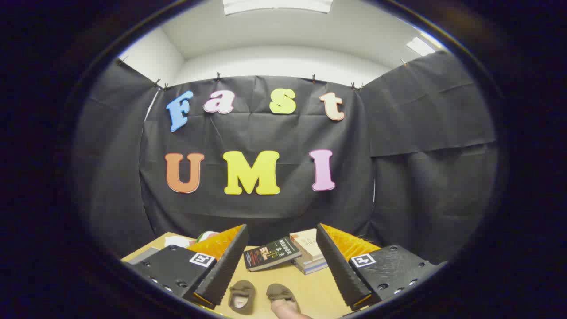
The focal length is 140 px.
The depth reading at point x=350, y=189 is 926 mm.
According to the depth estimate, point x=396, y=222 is 669 mm from the camera.
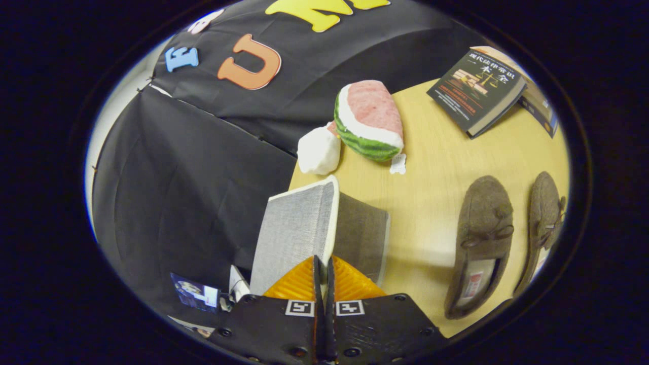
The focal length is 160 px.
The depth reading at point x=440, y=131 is 279 mm.
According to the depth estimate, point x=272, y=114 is 737 mm from the camera.
